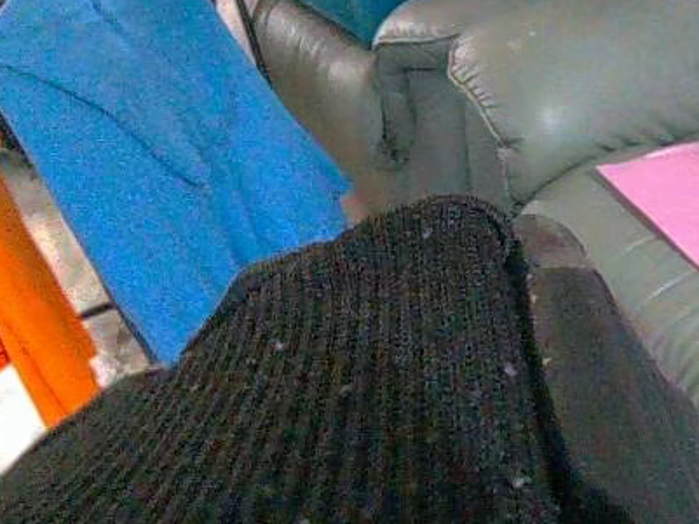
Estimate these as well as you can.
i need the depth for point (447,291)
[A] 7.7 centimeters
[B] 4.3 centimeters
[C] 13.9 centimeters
A
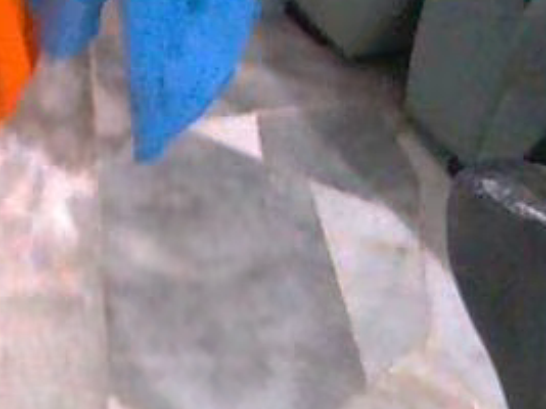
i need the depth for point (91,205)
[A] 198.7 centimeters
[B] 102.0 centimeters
B
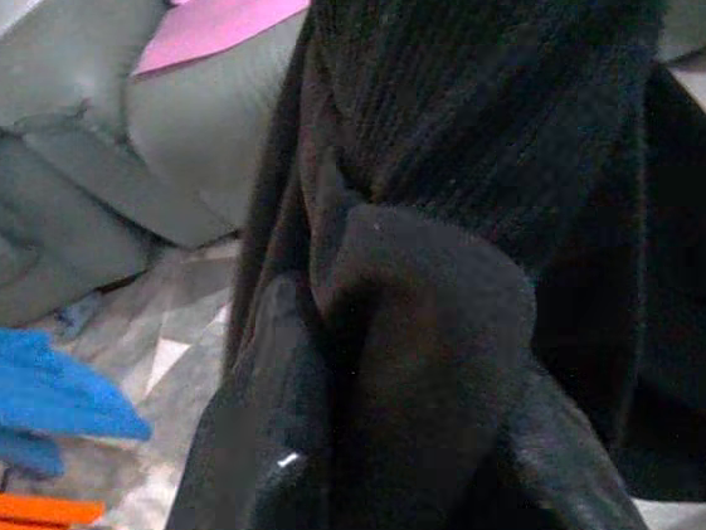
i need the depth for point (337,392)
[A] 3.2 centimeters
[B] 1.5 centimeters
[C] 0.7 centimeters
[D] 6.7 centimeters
D
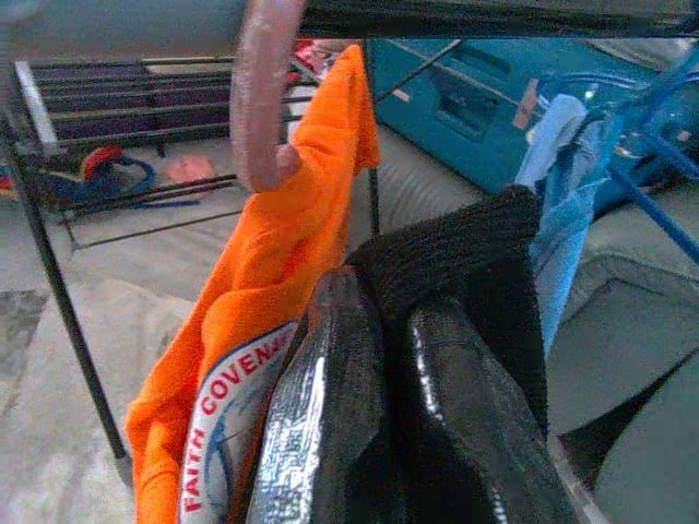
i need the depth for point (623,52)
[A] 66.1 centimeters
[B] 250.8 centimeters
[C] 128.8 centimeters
A
